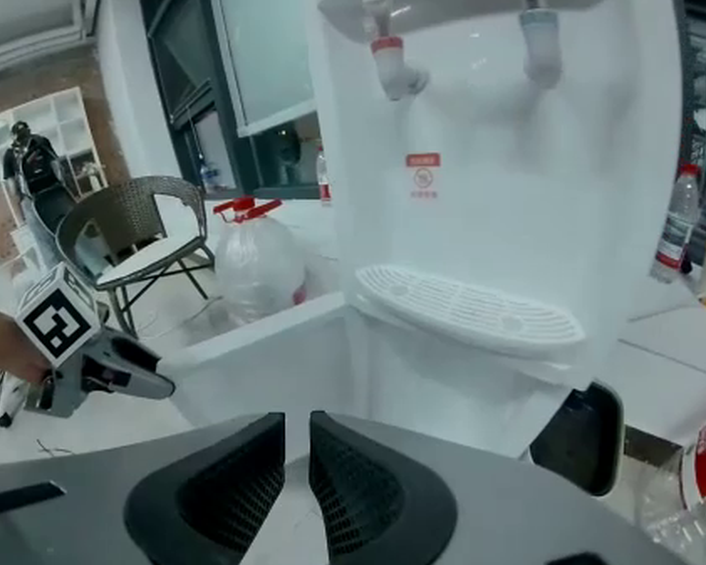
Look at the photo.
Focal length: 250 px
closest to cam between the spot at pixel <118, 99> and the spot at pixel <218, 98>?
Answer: the spot at pixel <218, 98>
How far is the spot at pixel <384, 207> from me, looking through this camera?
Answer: approx. 27.9 cm
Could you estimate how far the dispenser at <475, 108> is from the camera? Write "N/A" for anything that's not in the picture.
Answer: approx. 18.3 cm
